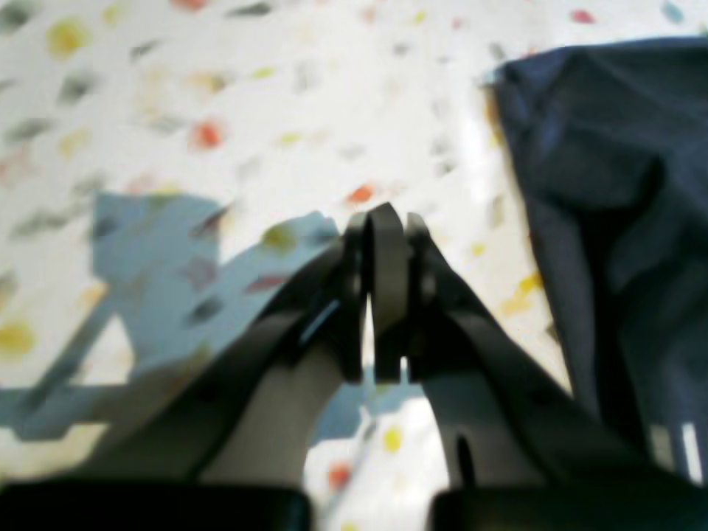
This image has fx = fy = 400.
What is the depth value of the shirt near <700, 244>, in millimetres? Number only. 171
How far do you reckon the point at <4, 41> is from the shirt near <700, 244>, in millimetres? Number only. 299
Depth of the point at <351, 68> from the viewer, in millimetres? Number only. 171
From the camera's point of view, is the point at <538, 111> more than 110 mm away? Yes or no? yes
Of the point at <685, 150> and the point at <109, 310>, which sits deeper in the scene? point at <685, 150>
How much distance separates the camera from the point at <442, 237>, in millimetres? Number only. 168
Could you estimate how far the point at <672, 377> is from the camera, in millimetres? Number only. 163
